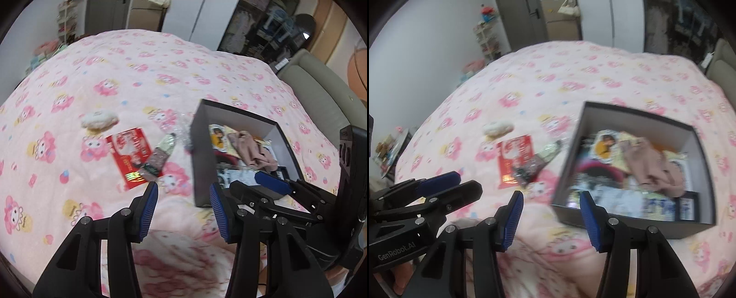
Given the beige cloth located at (255,151) and the red packet located at (128,156), the farther one from the lens is the beige cloth.
distance from the beige cloth located at (255,151) to the brown-and-green sachet located at (158,158) is roughly 25.0 cm
Looking at the pink cartoon-print cover located at (114,75) and the brown-and-green sachet located at (158,158), the camera sits closer to the brown-and-green sachet.
